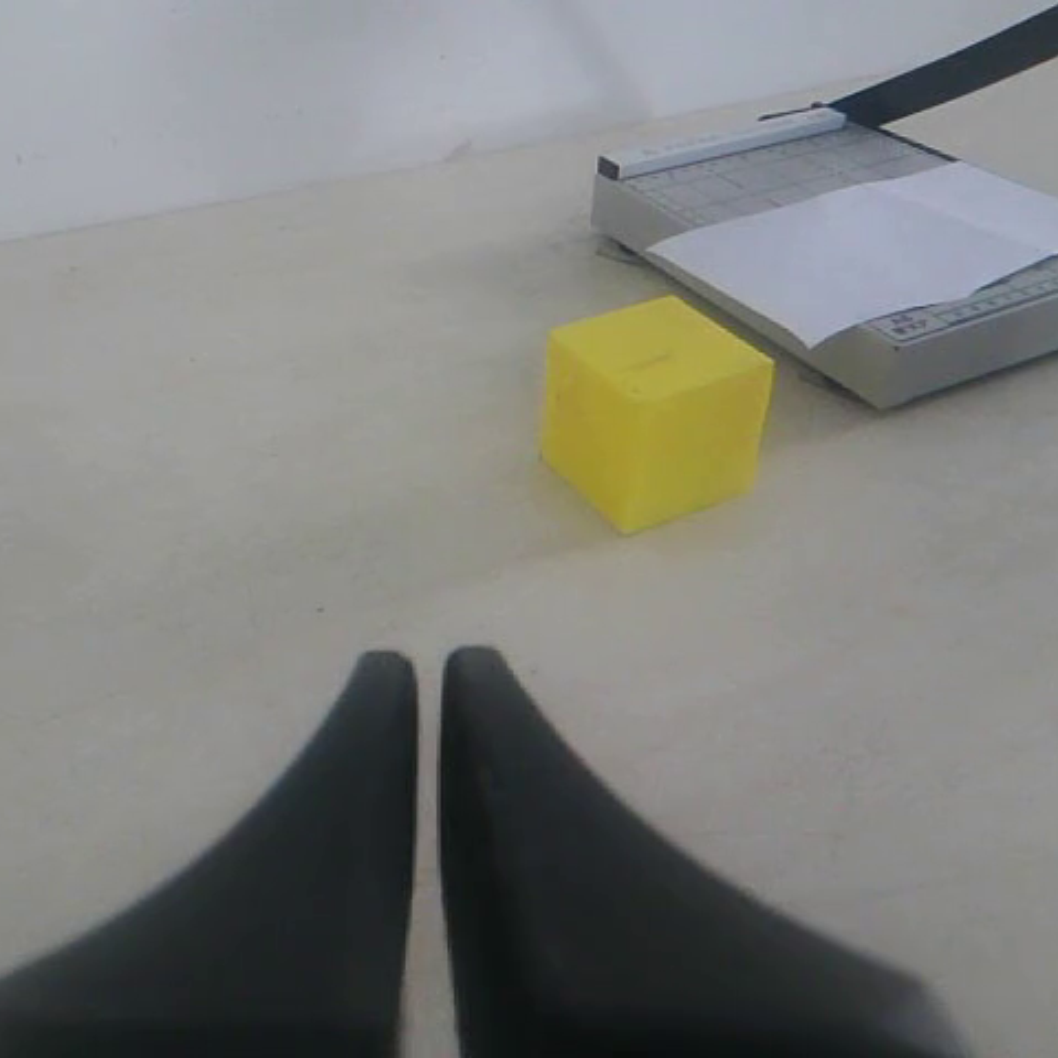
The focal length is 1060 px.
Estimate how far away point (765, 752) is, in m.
0.323
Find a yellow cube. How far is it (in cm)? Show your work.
Location: (655, 413)
Opposite edges: (540, 446), (775, 376)
Size in the image = sqrt((775 - 540)^2 + (446 - 376)^2) = 245 px
Physical size: about 9.3 cm
Depth = focal length * physical size / size in the image = 1060 * 9.3 / 245 = 40.2 cm
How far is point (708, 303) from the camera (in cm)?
54.2
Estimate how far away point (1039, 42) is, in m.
0.533
